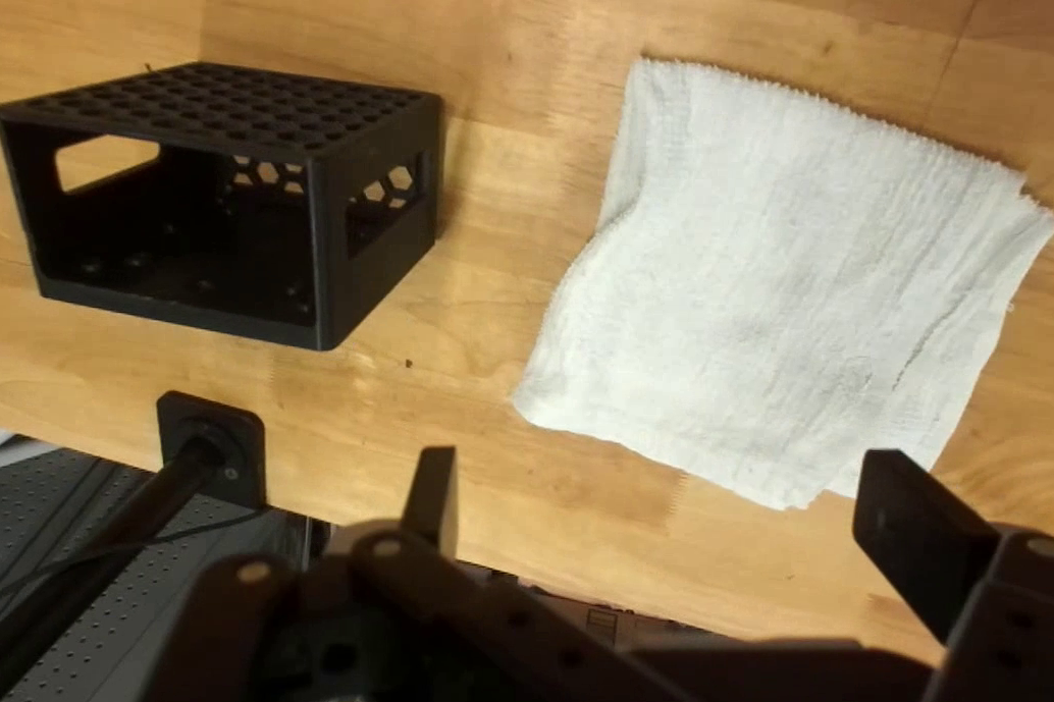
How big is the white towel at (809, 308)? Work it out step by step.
Physical size ≈ 20.5 cm
Edges: (596, 232), (980, 370)
Size in the image = √((980 − 596)² + (370 − 232)²) = 408 px
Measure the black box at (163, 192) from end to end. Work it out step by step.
Physical size ≈ 18.5 cm
Edges: (9, 171), (436, 230)
Size in the image = √((436 − 9)² + (230 − 171)²) = 431 px
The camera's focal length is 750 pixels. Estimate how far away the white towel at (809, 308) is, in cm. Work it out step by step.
Depth = focal length × physical size ÷ size in the image = 750 × 20.5 ÷ 408 = 37.7 cm
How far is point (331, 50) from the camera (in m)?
0.375
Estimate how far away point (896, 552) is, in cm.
13.9
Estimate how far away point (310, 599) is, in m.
0.101
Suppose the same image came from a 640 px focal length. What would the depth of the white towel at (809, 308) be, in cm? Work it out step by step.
Depth = focal length × physical size ÷ size in the image = 640 × 20.5 ÷ 408 = 32.2 cm
